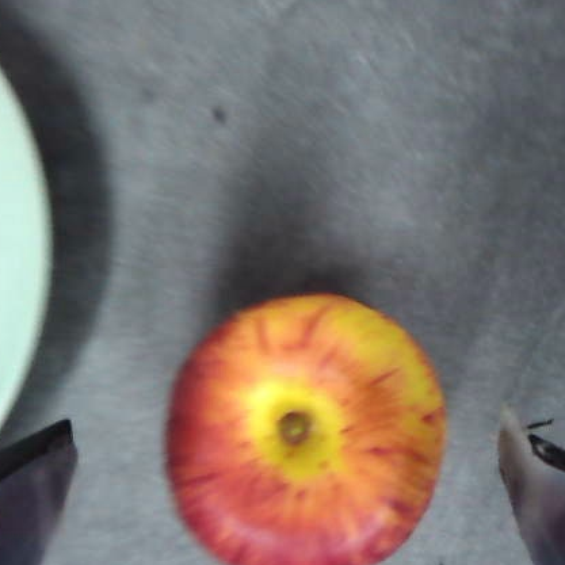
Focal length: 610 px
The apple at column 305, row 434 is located 0.5 cm from the end effector's fingertips.
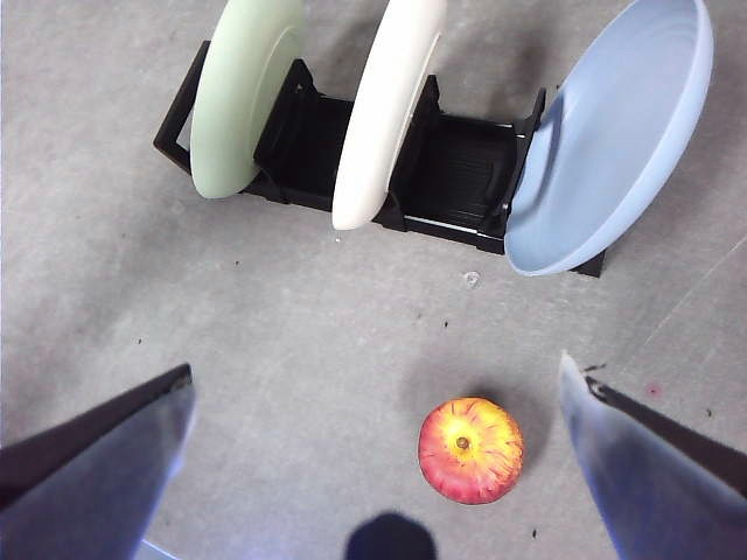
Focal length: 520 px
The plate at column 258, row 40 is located 32.8 cm from the end effector's fingertips.
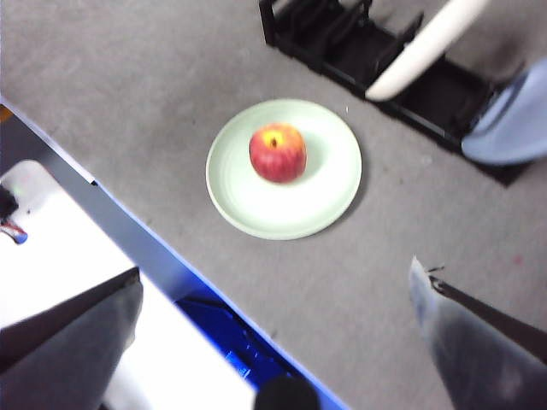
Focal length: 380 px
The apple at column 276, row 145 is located 33.3 cm from the end effector's fingertips.
